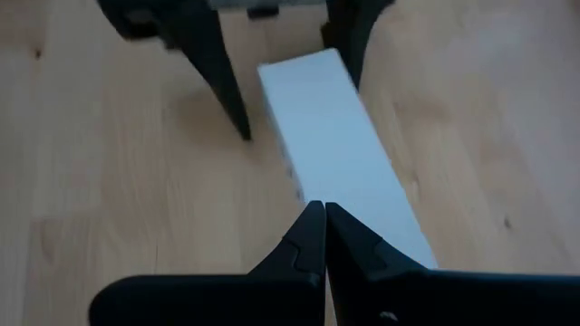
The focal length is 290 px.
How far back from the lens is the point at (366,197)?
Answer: Approximately 160 millimetres.
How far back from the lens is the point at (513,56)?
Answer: Approximately 254 millimetres.
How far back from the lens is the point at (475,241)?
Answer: Approximately 196 millimetres.
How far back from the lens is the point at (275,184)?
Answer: Approximately 206 millimetres.
